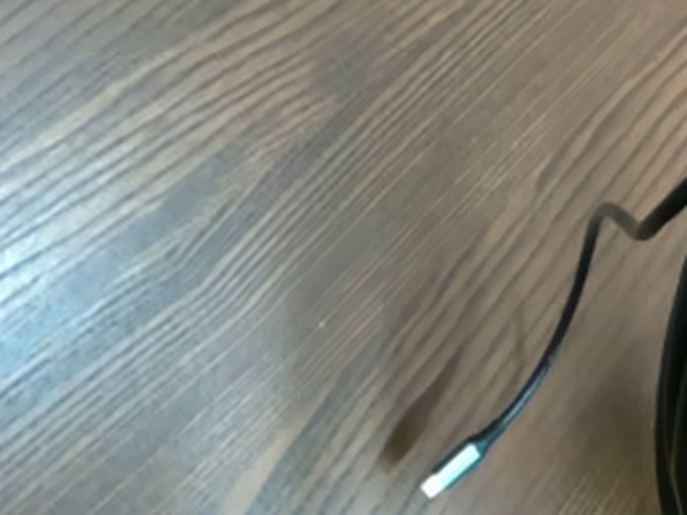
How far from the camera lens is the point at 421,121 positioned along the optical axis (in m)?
0.420

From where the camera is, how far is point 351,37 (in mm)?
416

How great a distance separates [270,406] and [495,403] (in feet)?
0.354

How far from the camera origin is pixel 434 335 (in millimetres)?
401

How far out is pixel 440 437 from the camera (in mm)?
393

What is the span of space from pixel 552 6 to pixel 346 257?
7.56 inches

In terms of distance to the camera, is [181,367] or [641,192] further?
[641,192]

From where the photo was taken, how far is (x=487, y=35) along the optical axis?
1.450 ft

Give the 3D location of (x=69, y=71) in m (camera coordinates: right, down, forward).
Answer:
(-0.119, -0.081, 0.370)

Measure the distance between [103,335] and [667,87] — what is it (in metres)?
0.334

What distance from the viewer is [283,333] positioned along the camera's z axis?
37.9 centimetres

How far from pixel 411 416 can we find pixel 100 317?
0.143 metres

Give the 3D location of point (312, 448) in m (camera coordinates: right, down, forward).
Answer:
(-0.013, 0.081, 0.374)

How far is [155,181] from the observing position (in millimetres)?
373

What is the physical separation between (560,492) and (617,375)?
6.7 centimetres

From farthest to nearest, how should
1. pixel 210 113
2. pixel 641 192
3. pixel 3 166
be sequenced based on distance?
pixel 641 192
pixel 210 113
pixel 3 166

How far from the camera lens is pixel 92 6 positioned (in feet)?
1.240

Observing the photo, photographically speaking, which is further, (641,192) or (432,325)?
(641,192)

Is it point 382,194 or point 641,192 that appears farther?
point 641,192

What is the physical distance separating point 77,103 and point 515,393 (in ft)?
0.790

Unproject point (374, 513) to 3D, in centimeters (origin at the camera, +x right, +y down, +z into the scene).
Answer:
(1.4, 11.0, 37.8)

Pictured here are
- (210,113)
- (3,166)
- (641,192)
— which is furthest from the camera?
(641,192)

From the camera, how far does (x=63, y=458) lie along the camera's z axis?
0.343 meters
